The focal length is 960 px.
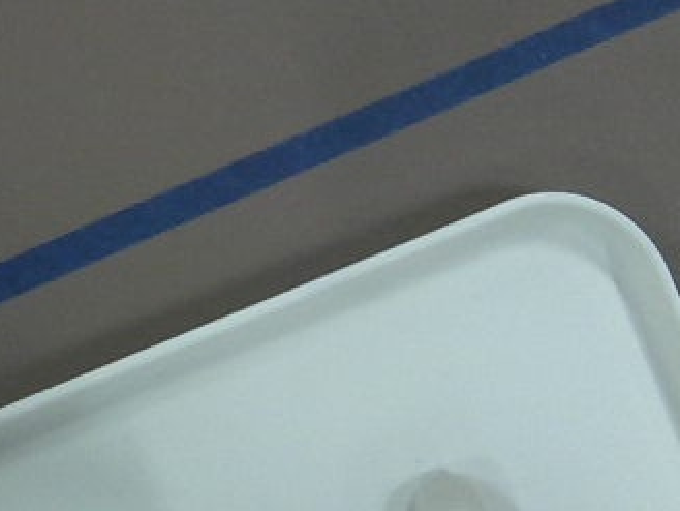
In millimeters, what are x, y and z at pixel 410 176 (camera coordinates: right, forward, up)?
(17, 235, 19)

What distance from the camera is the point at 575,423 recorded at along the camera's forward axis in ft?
0.779

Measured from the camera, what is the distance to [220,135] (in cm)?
23.0

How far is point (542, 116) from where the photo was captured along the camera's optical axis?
242 mm

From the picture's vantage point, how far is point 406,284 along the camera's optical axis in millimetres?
233

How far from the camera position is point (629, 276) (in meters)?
0.241

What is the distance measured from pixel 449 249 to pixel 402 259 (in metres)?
0.012

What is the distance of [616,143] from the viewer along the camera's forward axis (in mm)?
244

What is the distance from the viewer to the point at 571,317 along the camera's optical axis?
239mm

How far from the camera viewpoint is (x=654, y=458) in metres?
0.240

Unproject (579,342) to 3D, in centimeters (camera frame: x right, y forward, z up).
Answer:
(5.8, 23.9, -2.1)

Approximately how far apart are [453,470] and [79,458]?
0.087 meters

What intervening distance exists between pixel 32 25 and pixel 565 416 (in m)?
0.159

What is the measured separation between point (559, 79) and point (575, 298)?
0.055 m

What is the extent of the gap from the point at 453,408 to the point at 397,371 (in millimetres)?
16

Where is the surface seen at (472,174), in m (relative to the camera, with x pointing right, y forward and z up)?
(0.032, 0.238, 0.020)

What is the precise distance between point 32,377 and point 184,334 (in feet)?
0.119

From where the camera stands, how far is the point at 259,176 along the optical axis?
231 millimetres
